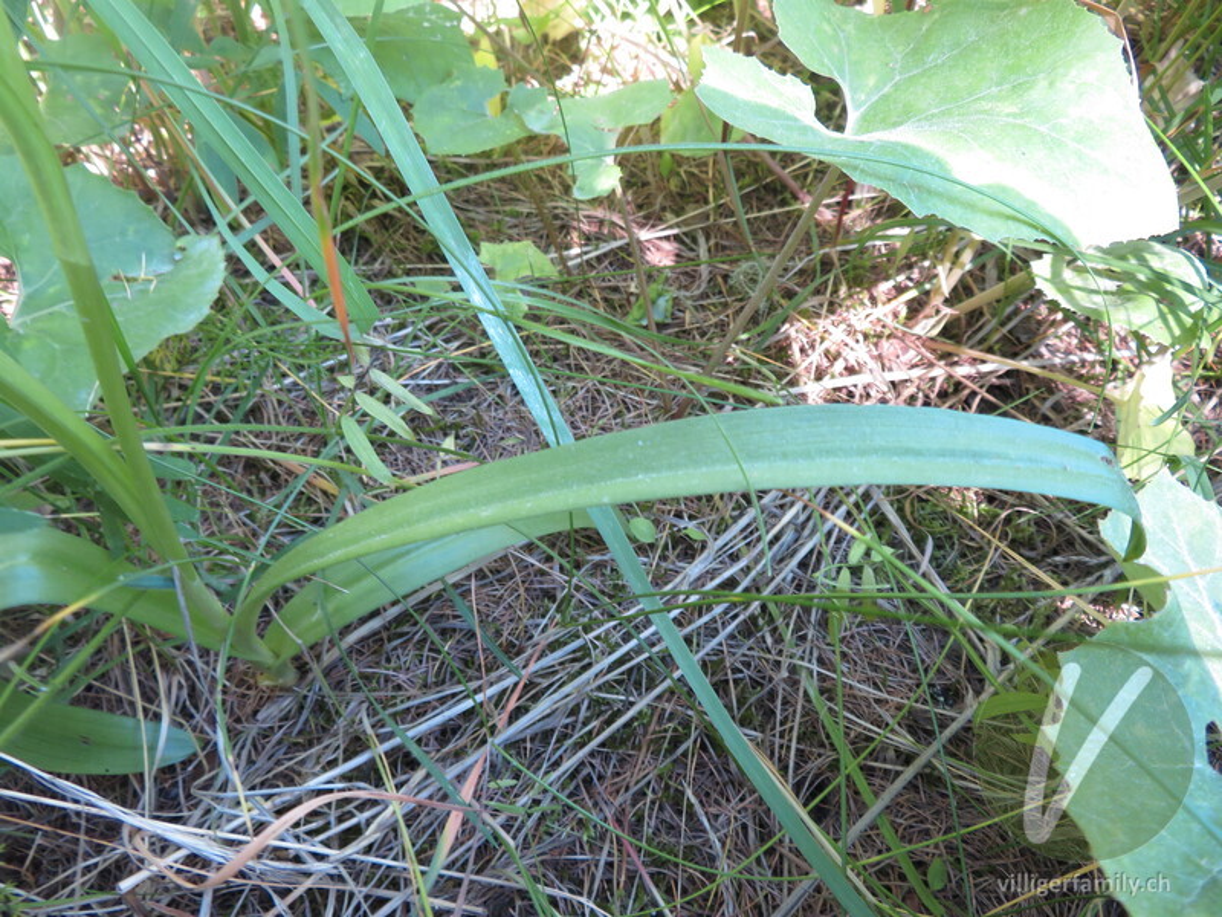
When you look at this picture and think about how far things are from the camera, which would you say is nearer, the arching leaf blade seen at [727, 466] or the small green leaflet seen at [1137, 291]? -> The arching leaf blade.
